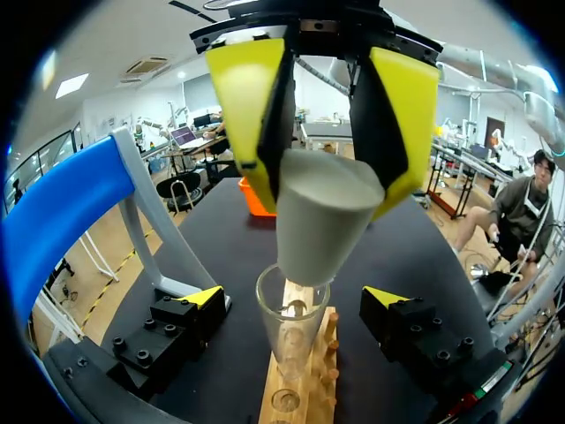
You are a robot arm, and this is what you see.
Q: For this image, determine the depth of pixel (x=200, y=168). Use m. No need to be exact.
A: 2.47 meters
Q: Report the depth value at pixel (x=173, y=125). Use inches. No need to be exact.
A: 88 inches
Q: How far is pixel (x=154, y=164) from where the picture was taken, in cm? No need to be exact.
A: 373 centimeters
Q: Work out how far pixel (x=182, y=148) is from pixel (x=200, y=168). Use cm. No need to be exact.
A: 88 centimeters
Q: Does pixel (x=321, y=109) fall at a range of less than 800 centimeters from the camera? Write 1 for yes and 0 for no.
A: 1
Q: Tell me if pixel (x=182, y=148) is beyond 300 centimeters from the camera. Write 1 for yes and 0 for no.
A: 0
